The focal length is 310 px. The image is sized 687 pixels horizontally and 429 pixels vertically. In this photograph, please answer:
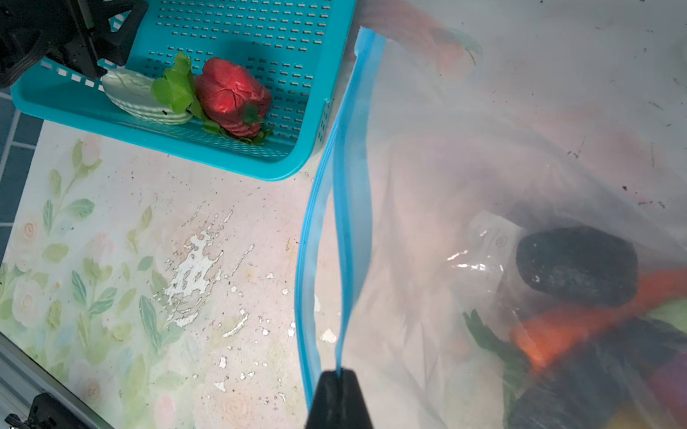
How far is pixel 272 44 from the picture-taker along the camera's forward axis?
13.85 inches

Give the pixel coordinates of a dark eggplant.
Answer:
(575, 266)

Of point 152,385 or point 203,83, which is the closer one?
point 203,83

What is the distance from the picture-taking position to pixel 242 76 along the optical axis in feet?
0.967

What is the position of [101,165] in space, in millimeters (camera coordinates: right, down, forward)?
(-329, -62, 417)

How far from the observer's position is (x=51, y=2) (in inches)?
7.74

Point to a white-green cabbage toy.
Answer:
(146, 97)

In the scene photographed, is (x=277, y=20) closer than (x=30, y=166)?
Yes

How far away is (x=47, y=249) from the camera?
1.438 feet

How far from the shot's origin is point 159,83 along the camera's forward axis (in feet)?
0.869

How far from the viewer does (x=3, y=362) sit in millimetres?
453

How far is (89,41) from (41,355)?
436 millimetres

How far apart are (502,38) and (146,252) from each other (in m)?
0.452

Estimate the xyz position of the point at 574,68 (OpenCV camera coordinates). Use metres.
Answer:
(0.198, -0.118, 0.275)

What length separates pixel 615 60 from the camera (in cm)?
26.8

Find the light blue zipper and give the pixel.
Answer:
[345,186]

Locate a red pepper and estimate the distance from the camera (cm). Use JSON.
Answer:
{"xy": [233, 97], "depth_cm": 29.3}

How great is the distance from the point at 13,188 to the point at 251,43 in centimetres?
46.5

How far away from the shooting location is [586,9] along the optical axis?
0.901 feet

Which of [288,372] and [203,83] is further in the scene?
[288,372]

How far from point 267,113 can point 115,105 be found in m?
0.187

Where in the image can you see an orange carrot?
(595, 315)
